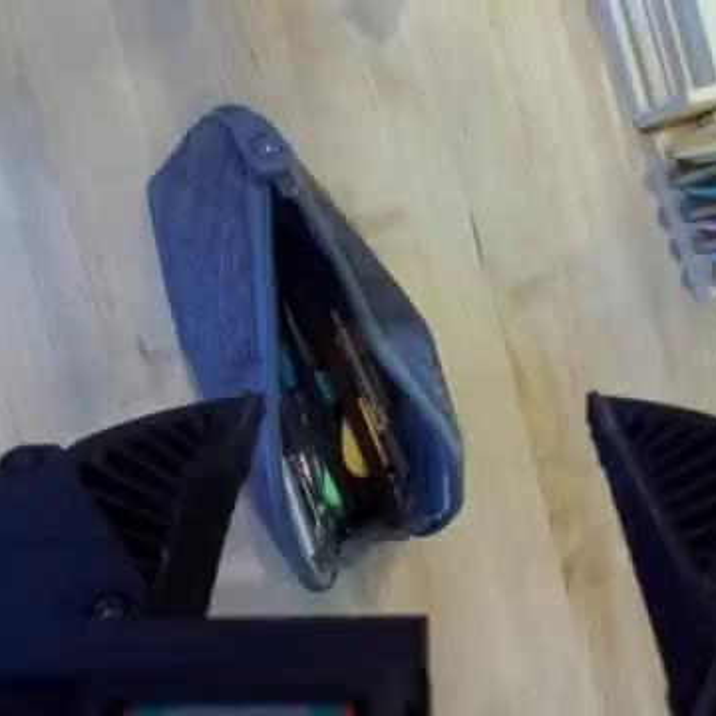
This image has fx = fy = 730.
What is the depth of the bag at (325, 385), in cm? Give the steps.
Actual span ≈ 22.7 cm
Edge pixels: (199, 122), (399, 538)
Span in the image = √((399 - 199)² + (538 - 122)²) = 462 px
Depth = focal length × actual span / span in the image = 730 × 22.7 / 462 = 35.9 cm
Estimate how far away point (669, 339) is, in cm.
53.3
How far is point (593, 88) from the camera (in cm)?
51.9
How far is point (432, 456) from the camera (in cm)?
35.0
